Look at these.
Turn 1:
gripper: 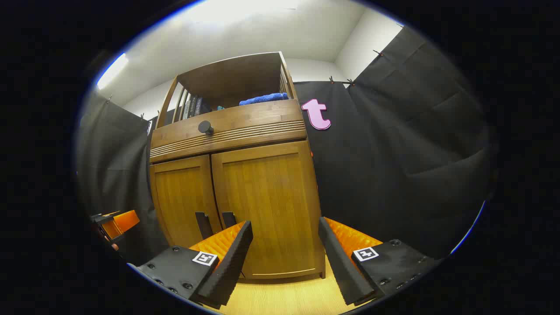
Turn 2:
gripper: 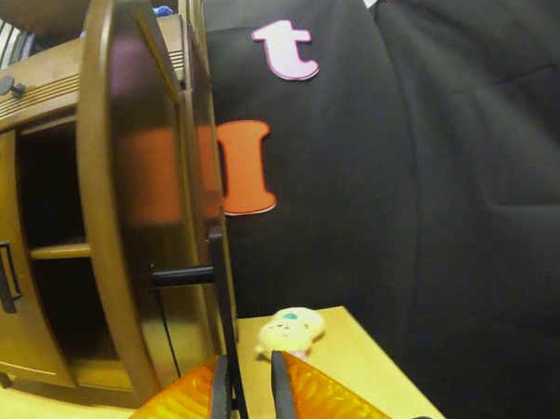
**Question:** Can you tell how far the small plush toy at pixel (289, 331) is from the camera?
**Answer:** 0.550 metres.

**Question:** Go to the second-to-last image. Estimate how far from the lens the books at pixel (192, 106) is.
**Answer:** 0.695 metres.

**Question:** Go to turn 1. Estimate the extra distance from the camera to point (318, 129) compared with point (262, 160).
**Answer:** 0.606 metres.

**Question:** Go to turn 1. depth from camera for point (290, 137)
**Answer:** 0.387 metres.

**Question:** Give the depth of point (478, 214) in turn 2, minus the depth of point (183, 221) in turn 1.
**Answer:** 0.380 metres.

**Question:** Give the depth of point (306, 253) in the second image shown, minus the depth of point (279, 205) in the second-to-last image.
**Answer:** 0.464 metres.

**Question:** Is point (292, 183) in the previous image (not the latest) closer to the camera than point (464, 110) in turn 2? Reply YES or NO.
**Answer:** YES.

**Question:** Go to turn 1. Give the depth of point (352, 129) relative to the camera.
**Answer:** 0.985 metres.

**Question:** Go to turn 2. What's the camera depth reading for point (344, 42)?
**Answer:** 0.836 metres.

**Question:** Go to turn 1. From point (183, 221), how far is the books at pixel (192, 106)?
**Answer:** 0.743 metres.

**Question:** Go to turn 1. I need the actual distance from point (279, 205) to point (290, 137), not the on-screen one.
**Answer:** 0.212 metres.

